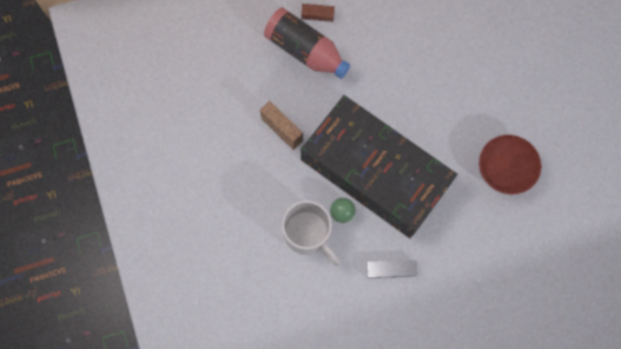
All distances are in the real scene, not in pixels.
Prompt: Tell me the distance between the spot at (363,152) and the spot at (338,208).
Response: approx. 9.8 centimeters

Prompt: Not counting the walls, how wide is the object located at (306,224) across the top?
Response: approx. 7.2 centimeters

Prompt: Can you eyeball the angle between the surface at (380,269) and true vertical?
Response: approx. 90°

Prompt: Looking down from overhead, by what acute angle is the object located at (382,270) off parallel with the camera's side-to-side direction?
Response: approx. 2°

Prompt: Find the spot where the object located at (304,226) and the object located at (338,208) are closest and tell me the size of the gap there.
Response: approx. 0.9 centimeters

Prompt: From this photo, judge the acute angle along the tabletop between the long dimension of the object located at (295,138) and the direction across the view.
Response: approx. 45°

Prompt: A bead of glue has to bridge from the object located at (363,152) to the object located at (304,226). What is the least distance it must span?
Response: approx. 5.6 centimeters

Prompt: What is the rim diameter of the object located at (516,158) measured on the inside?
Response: approx. 10.0 centimeters

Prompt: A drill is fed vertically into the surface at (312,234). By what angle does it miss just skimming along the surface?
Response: approx. 90°

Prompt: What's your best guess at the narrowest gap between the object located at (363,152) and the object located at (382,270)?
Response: approx. 3.8 centimeters

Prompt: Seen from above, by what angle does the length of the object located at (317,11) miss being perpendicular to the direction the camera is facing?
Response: approx. 5°

